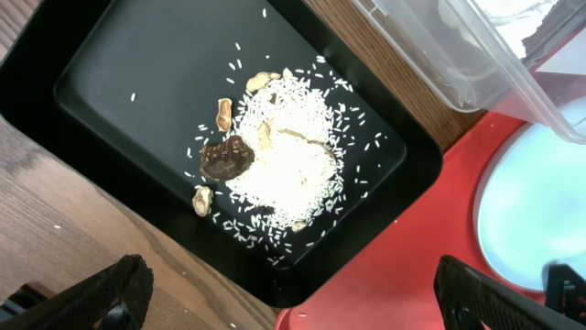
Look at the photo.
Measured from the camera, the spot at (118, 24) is 21 cm away.
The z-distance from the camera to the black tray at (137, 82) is 23 cm.
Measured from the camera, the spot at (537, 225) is 28 cm away.
